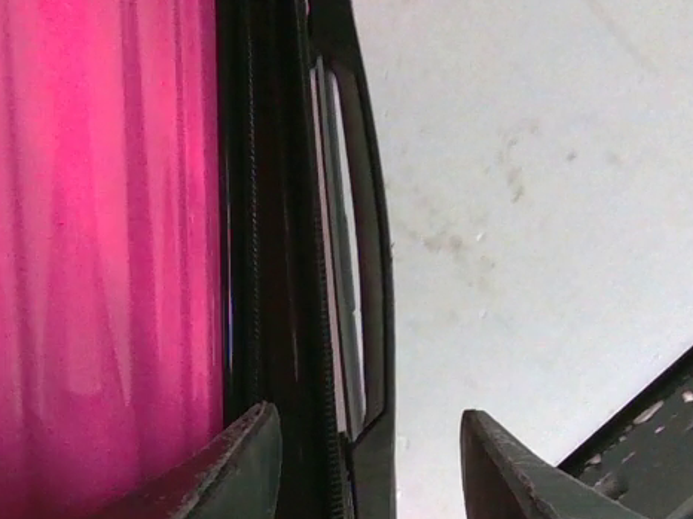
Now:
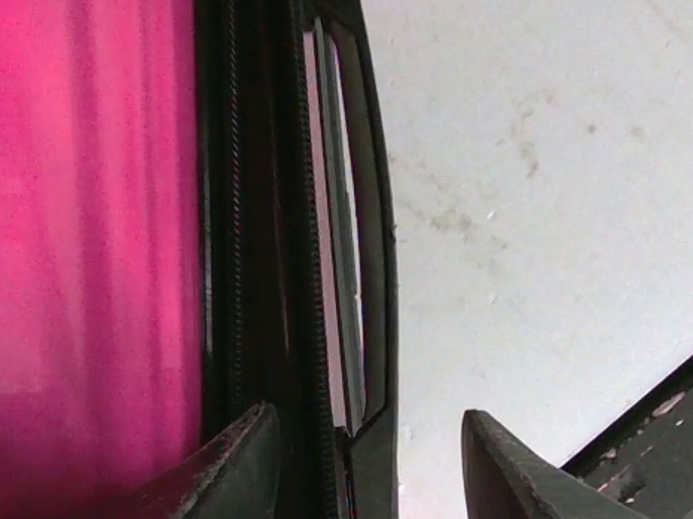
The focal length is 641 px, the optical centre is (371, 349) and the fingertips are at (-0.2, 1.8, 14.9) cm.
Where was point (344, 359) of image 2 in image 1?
[344, 368]
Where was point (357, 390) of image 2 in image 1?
[357, 398]
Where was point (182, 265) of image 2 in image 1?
[209, 279]
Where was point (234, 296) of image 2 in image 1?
[252, 306]
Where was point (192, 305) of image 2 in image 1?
[213, 317]
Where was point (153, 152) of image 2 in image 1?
[187, 182]
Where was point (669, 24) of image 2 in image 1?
[642, 61]
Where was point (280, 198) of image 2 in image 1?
[291, 221]
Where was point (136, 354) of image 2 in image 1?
[164, 360]
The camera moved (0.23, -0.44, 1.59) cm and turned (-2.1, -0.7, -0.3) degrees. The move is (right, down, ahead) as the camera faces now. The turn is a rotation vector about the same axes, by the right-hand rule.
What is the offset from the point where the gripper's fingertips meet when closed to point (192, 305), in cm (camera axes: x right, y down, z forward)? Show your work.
Same point in image 1: (213, 317)
Lens distortion: small
Corrected for the turn = (213, 317) rotated by (2.1, 0.7, 0.3) degrees = (221, 293)
Disparity in x = 221 - 192 = 29 px
Pixels from centre = 221 - 371 = -150 px
Depth = (focal length × move right - pixels from centre × move ahead) / disparity = (641 × 0.23 - (-150) × 1.59) / 29 = (147.43 - (-238.5)) / 29 = 385.93 / 29 = 13.3 cm
Right of the camera = (x - centre x) × depth / focal length = (192 - 371) × 13.3 / 641 = -3.7 cm
Down from the camera = (y - centre y) × depth / focal length = (305 - 349) × 13.3 / 641 = -0.9 cm
From the fingertips = (right, down, depth) - fingertips = (-3.7, -0.9, 13.3) - (-0.2, 1.8, 14.9) = (-3.5, -2.7, -1.6) cm
Between the fingers? no
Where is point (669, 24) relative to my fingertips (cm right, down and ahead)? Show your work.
Same point in image 1: (642, 61)
Lens distortion: small, but the parallax is too slight for a reliable depth
Estimated depth ≈ 24.7 cm
Right of the camera ≈ 11.6 cm
Down from the camera ≈ -12.7 cm
From the fingertips = (right, down, depth) - fingertips = (11.6, -12.7, 24.7) - (-0.2, 1.8, 14.9) = (11.8, -14.5, 9.8) cm
Between the fingers? no
